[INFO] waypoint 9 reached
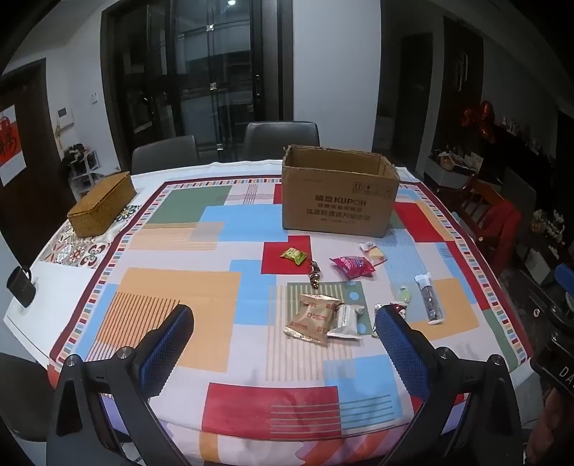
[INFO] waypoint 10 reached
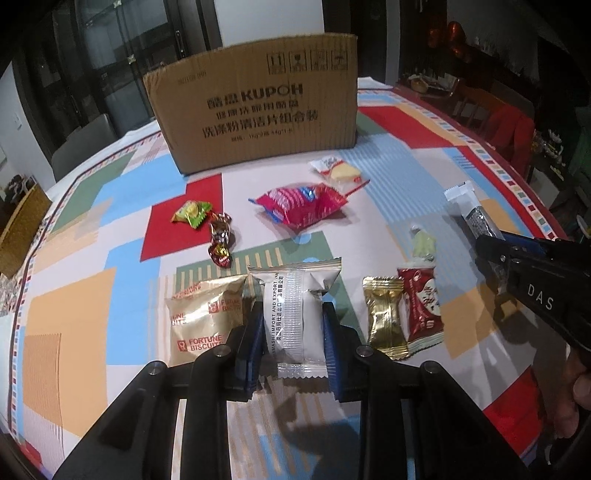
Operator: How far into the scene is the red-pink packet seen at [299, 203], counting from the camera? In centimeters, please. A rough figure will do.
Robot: Depth: 18 centimeters.
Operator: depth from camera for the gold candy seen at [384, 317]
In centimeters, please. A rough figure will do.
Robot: It's 14 centimeters away.
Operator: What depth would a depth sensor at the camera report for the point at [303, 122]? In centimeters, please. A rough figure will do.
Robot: About 23 centimeters from the camera.
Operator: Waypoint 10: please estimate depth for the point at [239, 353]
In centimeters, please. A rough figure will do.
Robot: 7 centimeters or so.
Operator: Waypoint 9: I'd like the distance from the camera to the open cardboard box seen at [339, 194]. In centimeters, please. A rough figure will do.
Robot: 41 centimeters or so.
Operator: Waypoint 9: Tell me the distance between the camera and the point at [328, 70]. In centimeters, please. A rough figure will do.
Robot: Looks like 109 centimeters.
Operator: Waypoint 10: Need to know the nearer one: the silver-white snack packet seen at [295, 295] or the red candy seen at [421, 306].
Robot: The silver-white snack packet, it seems.
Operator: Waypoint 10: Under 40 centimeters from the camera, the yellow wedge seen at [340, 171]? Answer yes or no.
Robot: Yes.
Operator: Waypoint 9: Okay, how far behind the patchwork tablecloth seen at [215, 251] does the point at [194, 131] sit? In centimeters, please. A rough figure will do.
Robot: It's 106 centimeters farther away.
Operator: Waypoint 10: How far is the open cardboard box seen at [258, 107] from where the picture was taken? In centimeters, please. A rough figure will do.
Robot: Maybe 21 centimeters.
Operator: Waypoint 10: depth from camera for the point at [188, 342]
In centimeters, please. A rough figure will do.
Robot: It's roughly 11 centimeters from the lens.
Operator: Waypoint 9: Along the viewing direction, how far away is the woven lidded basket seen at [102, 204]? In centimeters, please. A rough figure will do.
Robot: Depth: 49 centimeters.
